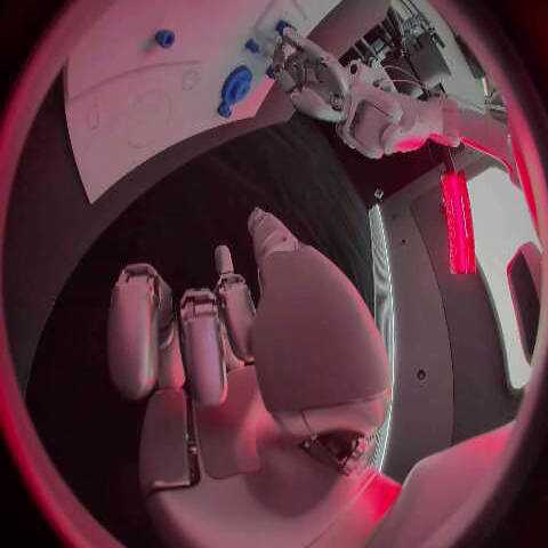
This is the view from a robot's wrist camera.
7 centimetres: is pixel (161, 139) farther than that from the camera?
yes
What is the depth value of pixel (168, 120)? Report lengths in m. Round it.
around 0.14 metres
